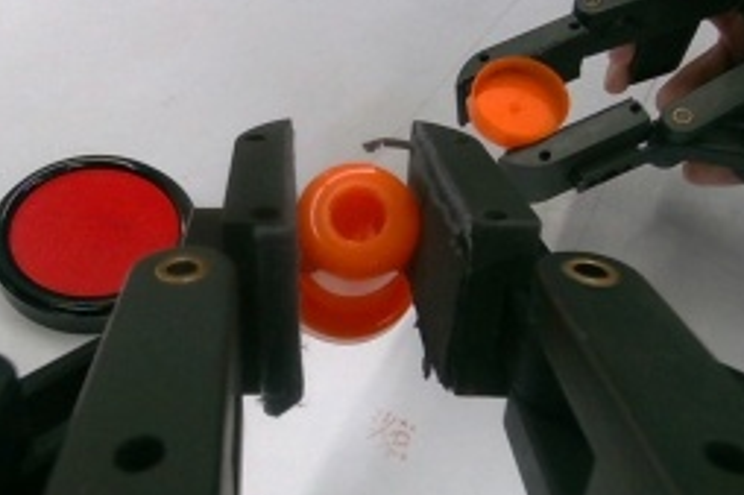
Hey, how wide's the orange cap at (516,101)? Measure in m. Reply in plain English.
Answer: To fit around the orange cap at (516,101), the fingers should spread 0.027 meters.
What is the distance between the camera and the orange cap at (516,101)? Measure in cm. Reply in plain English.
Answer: The estimated depth of the orange cap at (516,101) from the camera is 17.8 centimeters.
